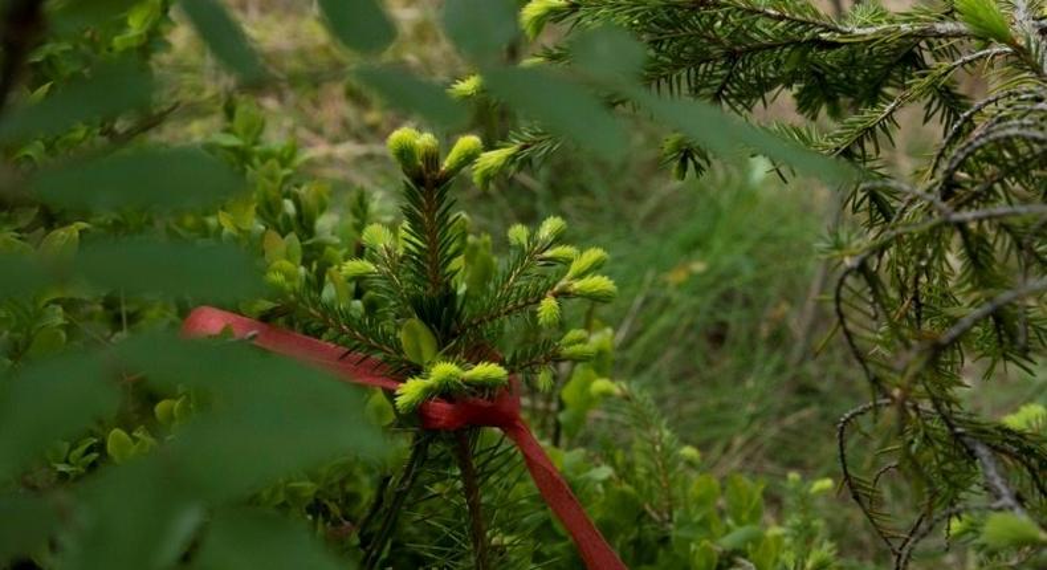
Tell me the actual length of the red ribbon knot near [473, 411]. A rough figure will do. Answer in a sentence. Measured end to end, the red ribbon knot near [473, 411] is approximately 5 cm.
